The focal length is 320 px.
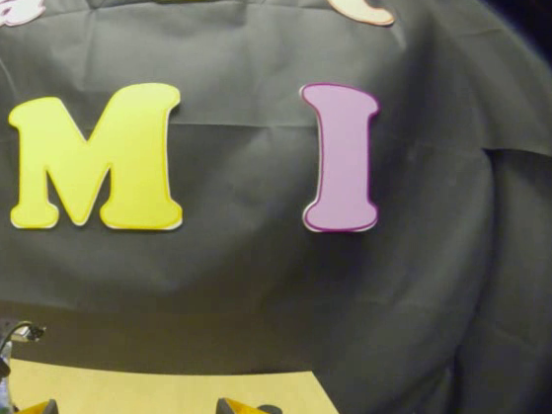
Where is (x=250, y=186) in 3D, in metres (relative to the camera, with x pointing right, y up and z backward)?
(-0.042, 0.039, -0.540)

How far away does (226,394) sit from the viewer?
49.1cm

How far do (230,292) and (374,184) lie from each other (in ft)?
1.166

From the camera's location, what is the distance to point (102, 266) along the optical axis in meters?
0.475

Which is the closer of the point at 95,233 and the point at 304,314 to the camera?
the point at 95,233

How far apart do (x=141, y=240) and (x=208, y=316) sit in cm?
19.7

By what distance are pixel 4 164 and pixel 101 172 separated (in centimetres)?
21.8

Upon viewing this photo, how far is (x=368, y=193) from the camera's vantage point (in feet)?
1.905

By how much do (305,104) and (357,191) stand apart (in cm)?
19.7

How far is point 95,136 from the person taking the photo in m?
0.497

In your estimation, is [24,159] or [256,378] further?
[256,378]

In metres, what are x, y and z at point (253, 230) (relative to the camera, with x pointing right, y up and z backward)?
(-0.039, -0.045, -0.535)

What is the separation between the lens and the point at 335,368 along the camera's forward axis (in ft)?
2.019

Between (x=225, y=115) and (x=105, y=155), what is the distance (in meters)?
0.232

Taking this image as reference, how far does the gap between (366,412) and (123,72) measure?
1.034 metres

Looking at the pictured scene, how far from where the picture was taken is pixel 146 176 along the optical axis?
1.675ft

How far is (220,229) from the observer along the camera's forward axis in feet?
1.725

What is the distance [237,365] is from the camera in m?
0.560

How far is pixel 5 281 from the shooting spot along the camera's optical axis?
418 millimetres

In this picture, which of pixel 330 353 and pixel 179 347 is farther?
pixel 330 353

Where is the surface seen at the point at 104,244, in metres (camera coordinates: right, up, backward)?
(-0.293, -0.069, -0.482)
